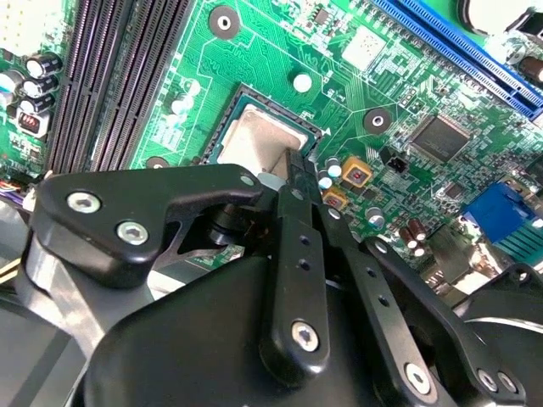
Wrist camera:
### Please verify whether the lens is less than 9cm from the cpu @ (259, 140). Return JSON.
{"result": false}

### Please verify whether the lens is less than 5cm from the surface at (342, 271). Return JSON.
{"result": false}

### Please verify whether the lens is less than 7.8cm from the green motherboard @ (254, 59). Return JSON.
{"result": false}

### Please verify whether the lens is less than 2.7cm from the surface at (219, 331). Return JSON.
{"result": false}

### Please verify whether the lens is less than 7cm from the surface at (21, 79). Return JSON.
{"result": false}

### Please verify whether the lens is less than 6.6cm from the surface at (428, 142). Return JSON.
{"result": false}

